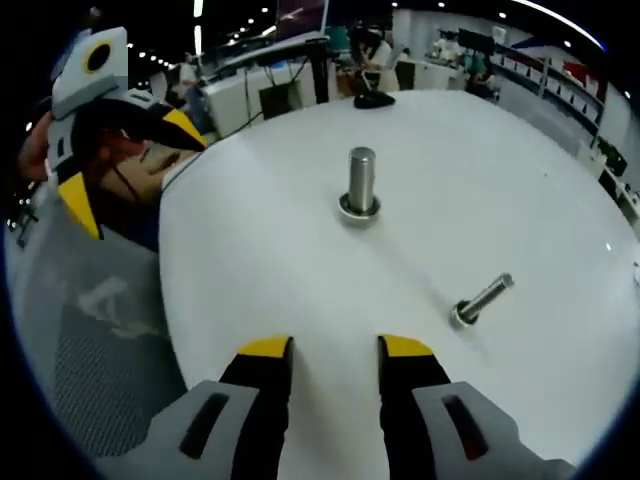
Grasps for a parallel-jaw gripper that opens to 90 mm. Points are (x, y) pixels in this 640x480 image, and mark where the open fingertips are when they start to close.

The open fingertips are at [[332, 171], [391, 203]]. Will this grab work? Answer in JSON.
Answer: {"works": true}

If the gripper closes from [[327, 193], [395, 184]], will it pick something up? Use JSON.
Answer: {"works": true}

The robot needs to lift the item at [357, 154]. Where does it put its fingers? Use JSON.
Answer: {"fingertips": [[338, 188], [382, 181]]}

